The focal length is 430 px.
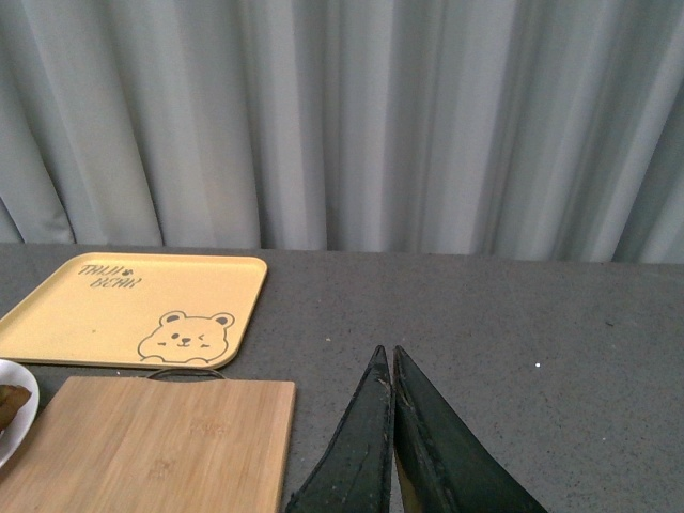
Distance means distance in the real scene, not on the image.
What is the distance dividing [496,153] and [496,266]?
0.559 feet

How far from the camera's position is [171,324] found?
53.3 cm

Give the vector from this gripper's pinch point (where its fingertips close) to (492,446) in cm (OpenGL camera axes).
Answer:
(13.0, -14.7, -28.9)

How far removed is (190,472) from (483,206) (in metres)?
0.526

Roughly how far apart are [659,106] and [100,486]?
0.755 metres

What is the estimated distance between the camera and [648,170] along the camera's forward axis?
63.0 centimetres

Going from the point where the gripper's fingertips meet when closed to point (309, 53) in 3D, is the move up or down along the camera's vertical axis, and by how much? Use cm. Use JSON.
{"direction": "up", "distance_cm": 29.3}

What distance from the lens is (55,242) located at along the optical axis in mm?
711

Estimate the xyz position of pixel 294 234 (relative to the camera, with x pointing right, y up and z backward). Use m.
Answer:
(-0.079, 0.044, -0.698)

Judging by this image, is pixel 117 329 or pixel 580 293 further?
pixel 580 293

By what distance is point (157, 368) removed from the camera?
0.464 metres

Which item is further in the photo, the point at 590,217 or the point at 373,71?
the point at 590,217

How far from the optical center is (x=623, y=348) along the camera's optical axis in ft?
1.630

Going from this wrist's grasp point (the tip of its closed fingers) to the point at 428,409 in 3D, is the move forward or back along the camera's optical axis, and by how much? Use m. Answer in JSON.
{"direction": "back", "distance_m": 0.024}

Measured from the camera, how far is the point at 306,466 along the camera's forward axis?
37.3 cm

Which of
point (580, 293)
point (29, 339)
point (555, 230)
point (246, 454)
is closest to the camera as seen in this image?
point (246, 454)

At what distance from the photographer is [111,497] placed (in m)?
0.336

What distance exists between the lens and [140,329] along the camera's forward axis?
0.526 meters

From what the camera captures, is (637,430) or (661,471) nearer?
(661,471)

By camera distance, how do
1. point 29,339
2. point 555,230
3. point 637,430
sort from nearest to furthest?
point 637,430
point 29,339
point 555,230

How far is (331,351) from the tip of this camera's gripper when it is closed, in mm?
405

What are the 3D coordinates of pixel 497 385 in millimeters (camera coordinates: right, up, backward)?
(164, -132, -451)

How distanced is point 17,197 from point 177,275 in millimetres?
291

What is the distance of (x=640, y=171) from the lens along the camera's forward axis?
0.601 metres

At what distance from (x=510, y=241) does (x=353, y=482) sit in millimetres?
704

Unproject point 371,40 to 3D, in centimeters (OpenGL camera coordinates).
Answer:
(3.7, 28.7, -54.8)

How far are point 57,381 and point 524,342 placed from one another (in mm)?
531
